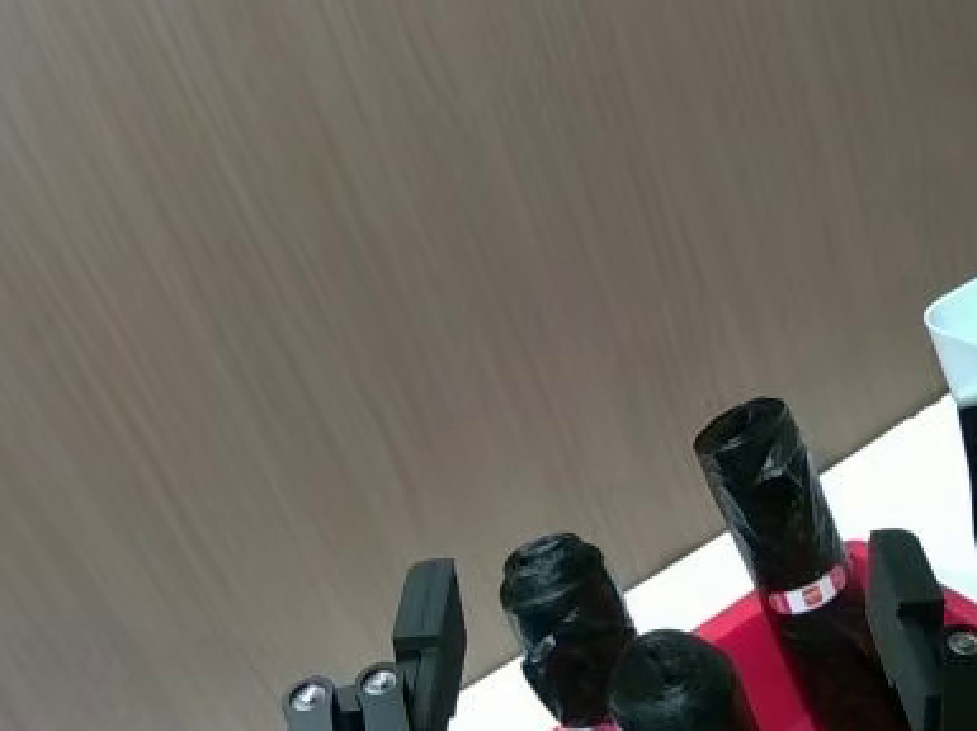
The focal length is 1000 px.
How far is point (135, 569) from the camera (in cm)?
48.8
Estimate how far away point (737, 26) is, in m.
0.598
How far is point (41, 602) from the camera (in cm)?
47.1
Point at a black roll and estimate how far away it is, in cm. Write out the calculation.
Pixel: (752, 447)
Opposite edges: (765, 603), (849, 566)
Span in pixels = √((849 - 765)² + (603 - 566)²) = 92 px
Actual span ≈ 3.8 cm
Depth = focal length · actual span / span in pixels = 1000 · 3.8 / 92 = 41.3 cm
